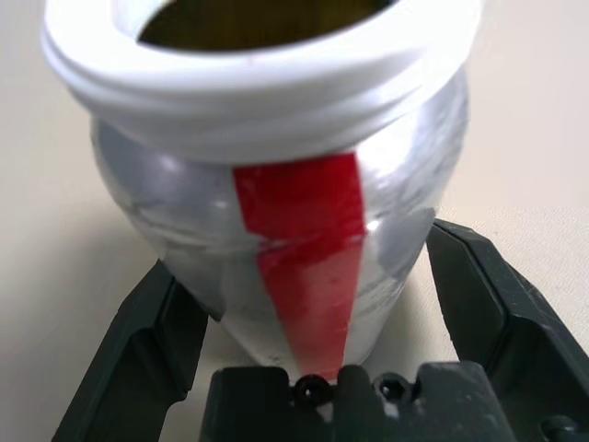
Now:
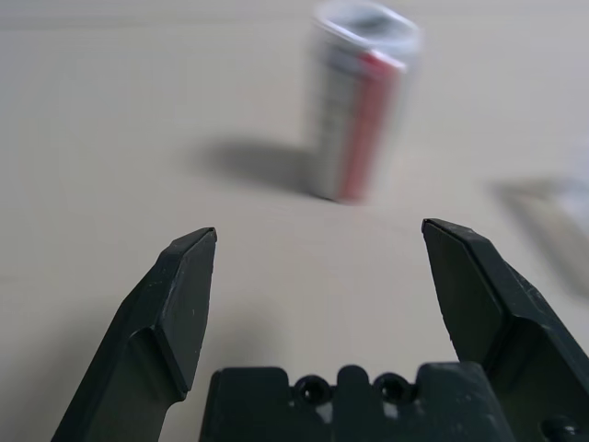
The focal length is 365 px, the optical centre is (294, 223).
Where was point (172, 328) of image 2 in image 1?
on the gripper
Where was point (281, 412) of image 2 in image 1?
on the gripper
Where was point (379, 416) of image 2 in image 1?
on the gripper
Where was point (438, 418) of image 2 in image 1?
on the gripper
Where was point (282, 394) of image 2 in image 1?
on the gripper
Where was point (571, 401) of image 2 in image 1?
on the gripper
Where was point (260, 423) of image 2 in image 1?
on the gripper
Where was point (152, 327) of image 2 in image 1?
on the gripper
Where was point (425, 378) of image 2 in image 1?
on the gripper
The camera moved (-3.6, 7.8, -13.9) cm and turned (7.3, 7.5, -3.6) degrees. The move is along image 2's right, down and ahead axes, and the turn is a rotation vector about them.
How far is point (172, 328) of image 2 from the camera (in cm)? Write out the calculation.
In image 1: it moves with the camera, so can't triangulate
Estimated depth ≈ 8.3 cm
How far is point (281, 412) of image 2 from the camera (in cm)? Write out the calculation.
In image 1: it moves with the camera, so can't triangulate
Estimated depth ≈ 5.8 cm
